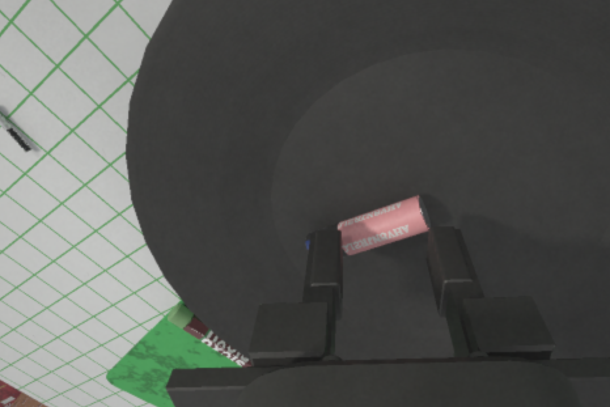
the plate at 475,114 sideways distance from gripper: right: 3 cm
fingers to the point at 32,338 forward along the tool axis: 4 cm
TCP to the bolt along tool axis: 3 cm
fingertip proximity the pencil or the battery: the battery
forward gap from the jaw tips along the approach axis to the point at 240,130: 2 cm
